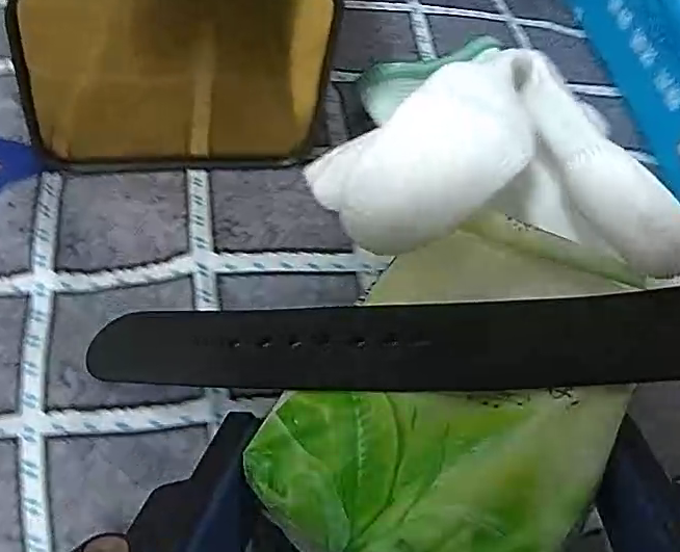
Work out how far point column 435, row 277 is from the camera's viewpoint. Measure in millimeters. 117
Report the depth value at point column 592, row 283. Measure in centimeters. 11.3
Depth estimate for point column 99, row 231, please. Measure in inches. 6.3
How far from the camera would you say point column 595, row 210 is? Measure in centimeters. 12.3
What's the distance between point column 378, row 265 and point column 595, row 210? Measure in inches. 2.5
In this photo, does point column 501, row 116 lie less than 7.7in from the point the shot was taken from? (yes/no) Yes
